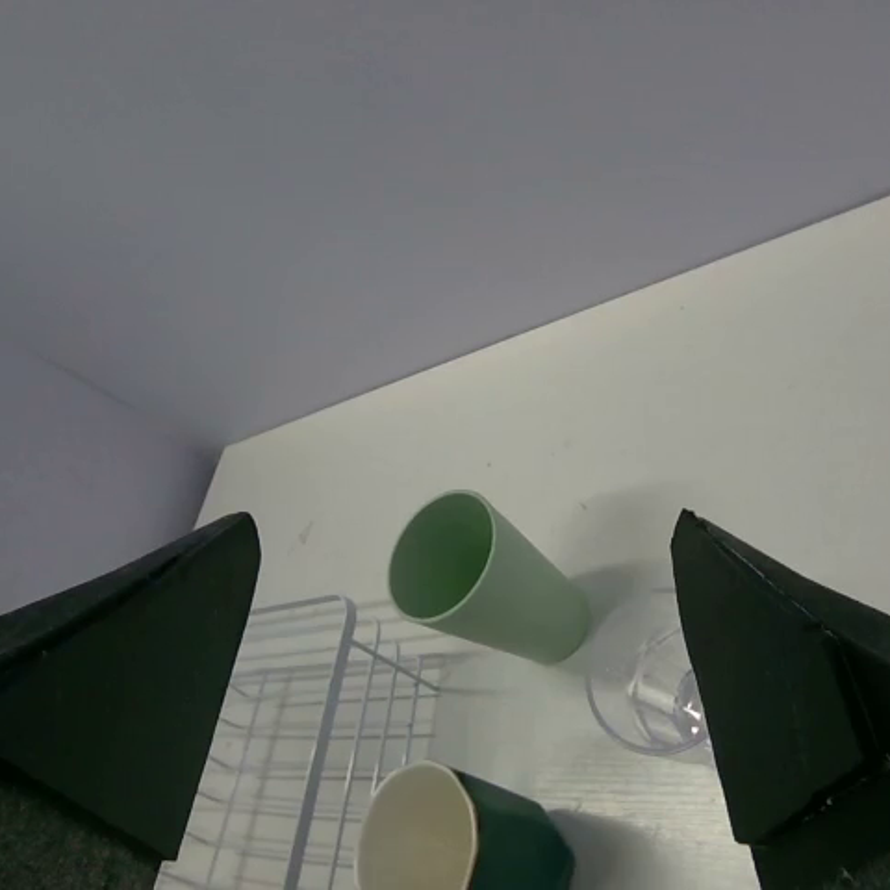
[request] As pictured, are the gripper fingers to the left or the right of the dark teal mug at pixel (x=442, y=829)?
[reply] right
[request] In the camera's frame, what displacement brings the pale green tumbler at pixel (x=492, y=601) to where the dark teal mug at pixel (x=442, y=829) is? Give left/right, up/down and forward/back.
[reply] 0.027 m to the left, then 0.116 m down, then 0.032 m back
